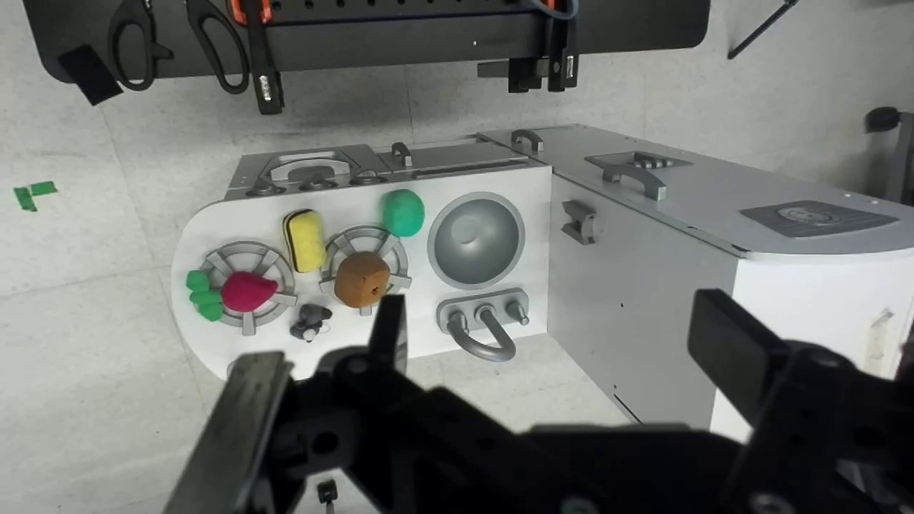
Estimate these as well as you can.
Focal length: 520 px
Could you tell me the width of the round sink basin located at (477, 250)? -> ~164 millimetres
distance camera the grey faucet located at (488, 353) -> ~799 millimetres
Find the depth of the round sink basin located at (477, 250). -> ~861 millimetres
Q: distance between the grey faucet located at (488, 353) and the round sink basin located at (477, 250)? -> ~171 millimetres
